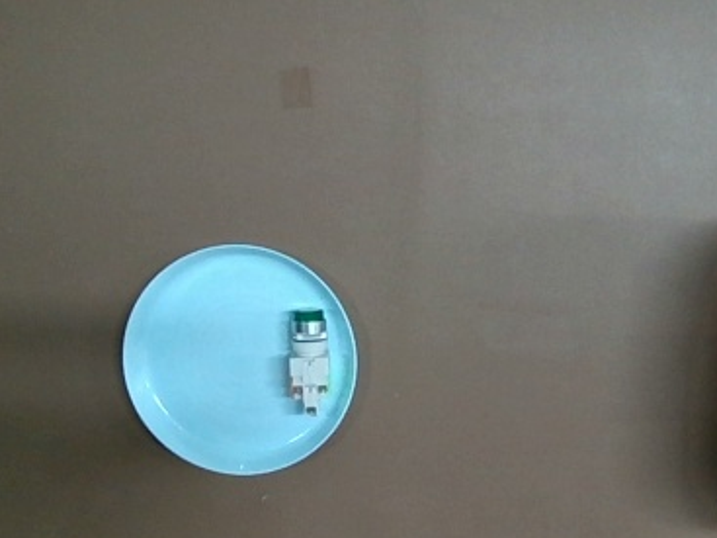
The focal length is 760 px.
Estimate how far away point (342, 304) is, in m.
0.61
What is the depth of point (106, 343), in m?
0.61
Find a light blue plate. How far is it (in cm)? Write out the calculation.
Pixel: (210, 321)
Endpoints: (124, 359), (356, 359)
Apparent span = 356 - 124 = 232 px
Physical span ~ 18.5 cm
Distance from the camera = focal length * physical span / apparent span = 760 * 18.5 / 232 = 60.6 cm
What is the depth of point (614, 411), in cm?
61.5
